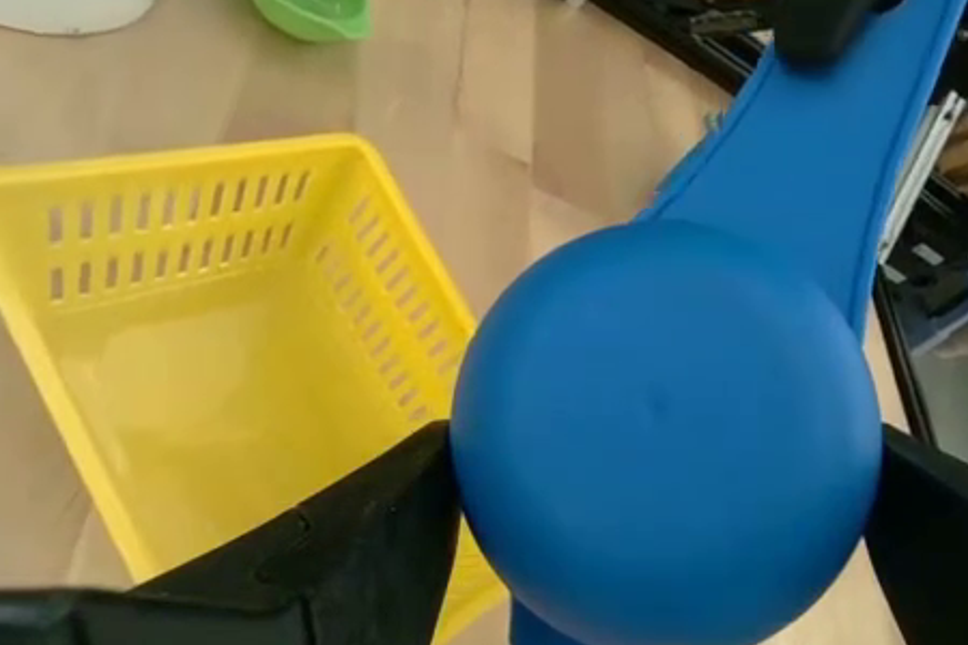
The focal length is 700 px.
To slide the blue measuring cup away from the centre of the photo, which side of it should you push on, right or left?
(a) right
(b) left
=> (b)
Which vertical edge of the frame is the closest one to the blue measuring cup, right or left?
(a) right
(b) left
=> (a)
